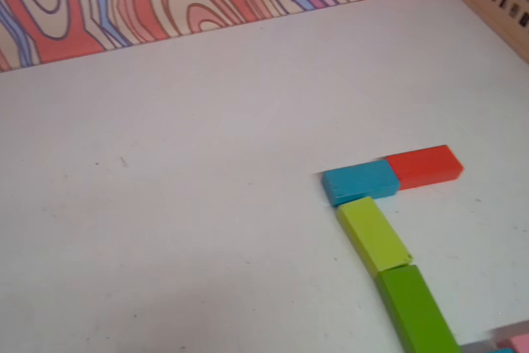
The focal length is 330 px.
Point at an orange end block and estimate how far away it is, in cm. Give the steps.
Location: (430, 165)
Edges: (394, 172), (458, 160)
Apparent span = √((458 − 394)² + (172 − 160)²) = 65 px
True span ≈ 5.8 cm
Distance from the camera = focal length × true span / apparent span = 330 × 5.8 / 65 = 29.4 cm
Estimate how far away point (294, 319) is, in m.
0.244
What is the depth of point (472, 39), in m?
0.423
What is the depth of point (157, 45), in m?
0.468
